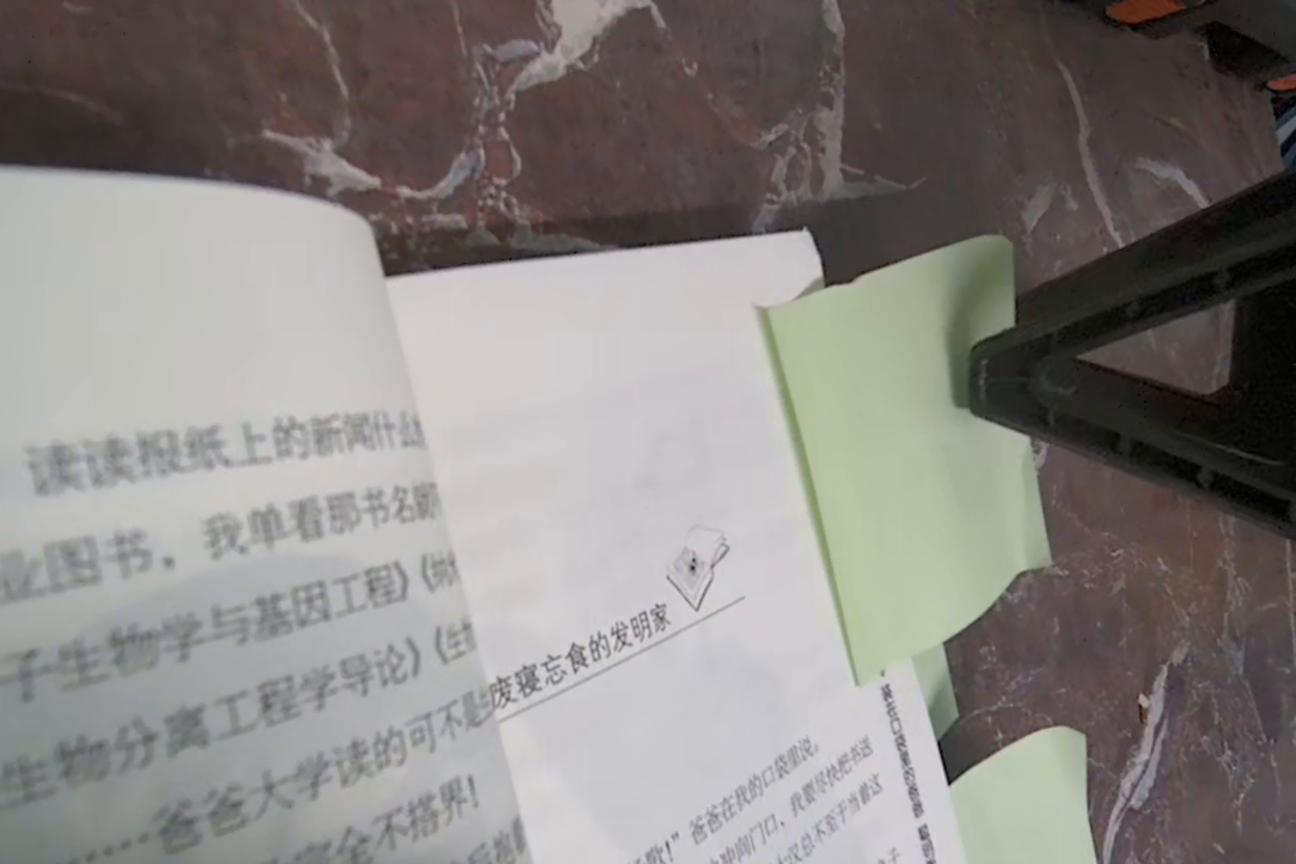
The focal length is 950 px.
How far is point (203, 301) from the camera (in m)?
0.092
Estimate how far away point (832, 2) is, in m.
0.253
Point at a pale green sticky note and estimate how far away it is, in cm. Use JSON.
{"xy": [922, 483], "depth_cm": 21.3}
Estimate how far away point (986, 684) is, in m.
0.264
